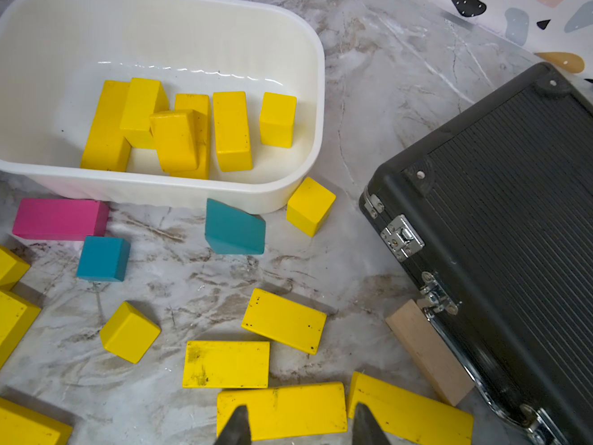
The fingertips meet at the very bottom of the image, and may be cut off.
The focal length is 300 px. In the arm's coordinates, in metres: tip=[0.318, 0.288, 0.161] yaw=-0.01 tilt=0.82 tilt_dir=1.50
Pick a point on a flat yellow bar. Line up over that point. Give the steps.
Flat yellow bar: pixel (283, 408)
Where the gripper would land: (292, 393)
Gap right in the picture ≈ -0.007 m
Gap up in the picture ≈ -0.009 m
Picture right, in the arm's axes = (cos(yaw), sin(yaw)) = (cos(-0.01), sin(-0.01)) = (1.000, -0.010)
Picture up, in the arm's axes = (-sin(yaw), cos(yaw)) = (0.010, 1.000)
Move = gap right × picture right + gap up × picture up = -0.007 × (1.000, -0.010) + (-0.009) × (0.010, 1.000) = (-0.007, -0.009) m
New position = tip + move = (0.318, 0.288) + (-0.007, -0.009) = (0.311, 0.279) m
Length of the move = √((-0.007)² + (-0.009)²) = 0.011 m
Lined up to begin with (within 0.02 m)? 0.011 < 0.02, so yes
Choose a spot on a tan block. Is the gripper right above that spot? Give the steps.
Tan block: pixel (427, 350)
Where the gripper would land: (292, 393)
Gap right in the picture ≈ 0.104 m
Gap up in the picture ≈ 0.028 m
Picture right, in the arm's axes = (cos(yaw), sin(yaw)) = (cos(-0.01), sin(-0.01)) = (1.000, -0.010)
Picture up, in the arm's axes = (-sin(yaw), cos(yaw)) = (0.010, 1.000)
Move = gap right × picture right + gap up × picture up = 0.104 × (1.000, -0.010) + 0.028 × (0.010, 1.000) = (0.104, 0.027) m
New position = tip + move = (0.318, 0.288) + (0.104, 0.027) = (0.422, 0.315) m
Length of the move = √(0.104² + 0.027²) = 0.107 m
Lined up (within 0.02 m)? 0.107 ≥ 0.02, so no
